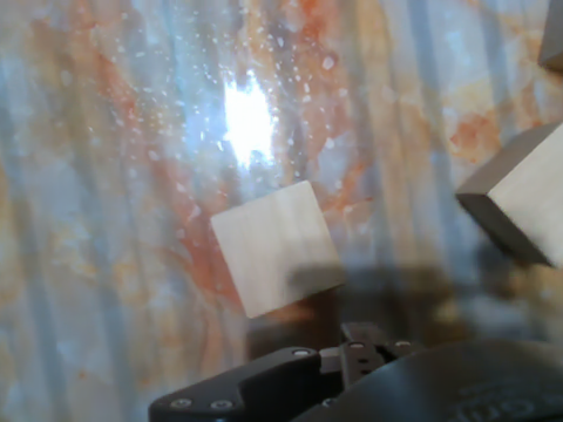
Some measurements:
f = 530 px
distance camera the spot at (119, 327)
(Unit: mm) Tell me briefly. The distance from the camera to the spot at (119, 327) is 344 millimetres.
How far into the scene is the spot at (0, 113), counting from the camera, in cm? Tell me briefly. In camera coordinates, the spot at (0, 113) has a depth of 33.6 centimetres.
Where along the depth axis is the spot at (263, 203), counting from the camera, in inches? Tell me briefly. Relative to the camera, the spot at (263, 203) sits at a depth of 11.3 inches.
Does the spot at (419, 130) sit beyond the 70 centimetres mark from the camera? No.
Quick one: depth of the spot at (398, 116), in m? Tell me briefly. The spot at (398, 116) lies at roughly 0.343 metres from the camera.
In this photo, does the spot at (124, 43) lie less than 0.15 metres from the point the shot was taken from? No.
